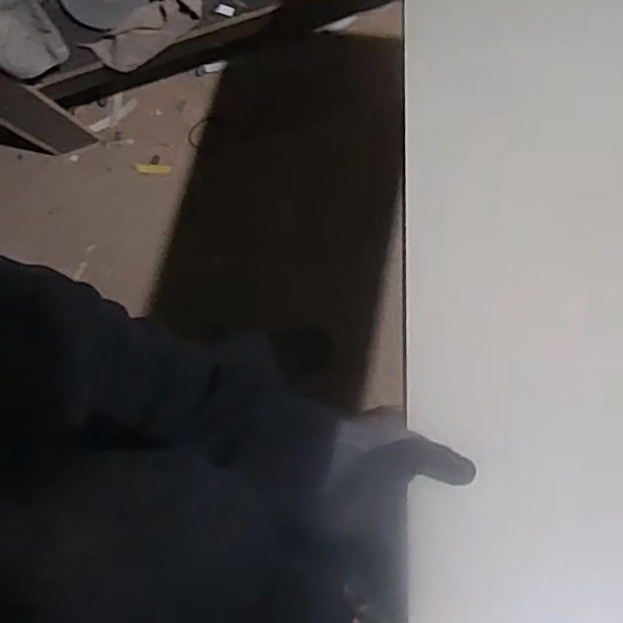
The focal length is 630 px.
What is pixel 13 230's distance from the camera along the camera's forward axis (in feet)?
5.055

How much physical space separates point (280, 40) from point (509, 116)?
99.5 cm

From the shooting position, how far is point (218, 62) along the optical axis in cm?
149.3

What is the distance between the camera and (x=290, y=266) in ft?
5.468

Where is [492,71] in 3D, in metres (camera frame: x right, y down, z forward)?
(0.213, -0.281, 0.683)

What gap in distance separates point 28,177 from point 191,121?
41.3cm

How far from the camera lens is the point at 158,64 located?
4.861 feet

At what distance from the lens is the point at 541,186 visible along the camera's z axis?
0.654 meters

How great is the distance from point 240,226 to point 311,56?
47.5 centimetres

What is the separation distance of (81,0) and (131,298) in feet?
2.205

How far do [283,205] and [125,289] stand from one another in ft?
1.446

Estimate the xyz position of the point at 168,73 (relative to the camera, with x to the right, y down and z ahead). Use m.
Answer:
(-0.356, -0.595, 1.495)

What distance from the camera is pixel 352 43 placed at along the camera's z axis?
151.5 cm

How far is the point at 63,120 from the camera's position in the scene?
138.5 cm

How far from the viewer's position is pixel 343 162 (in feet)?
5.434

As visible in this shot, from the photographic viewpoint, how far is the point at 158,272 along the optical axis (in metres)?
1.541

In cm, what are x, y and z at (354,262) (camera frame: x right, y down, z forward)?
(12.1, -14.5, 172.5)

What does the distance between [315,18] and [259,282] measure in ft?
2.259
